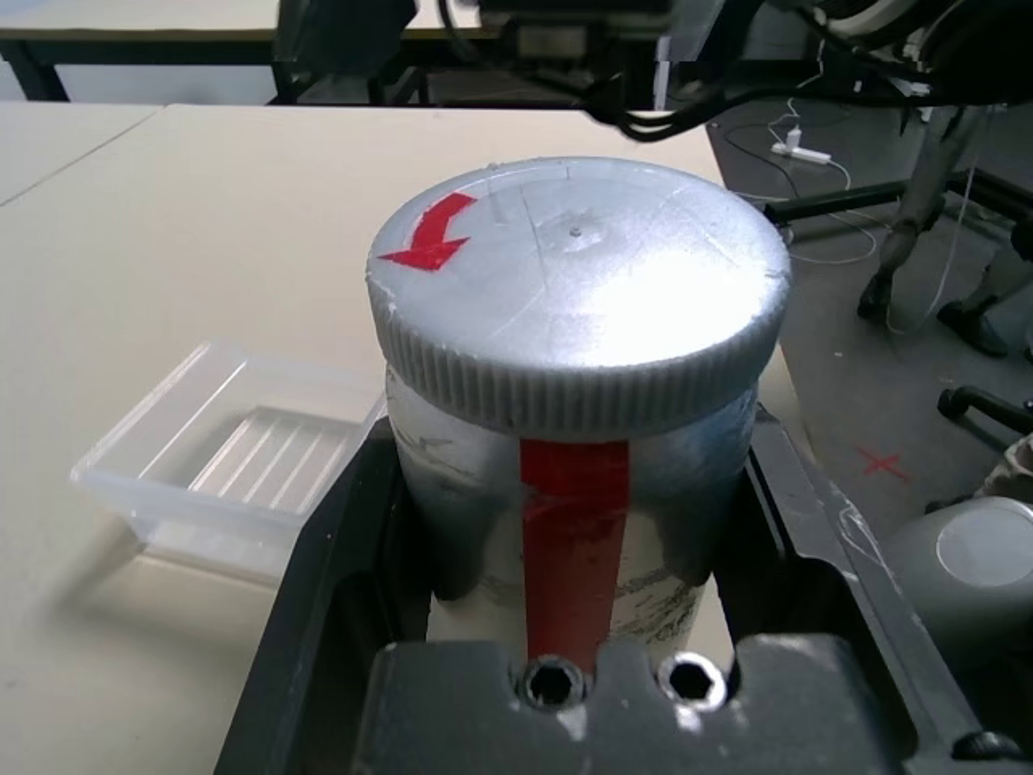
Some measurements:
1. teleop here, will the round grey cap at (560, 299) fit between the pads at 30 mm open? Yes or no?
no
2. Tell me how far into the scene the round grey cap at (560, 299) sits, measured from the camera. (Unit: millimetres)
73 mm
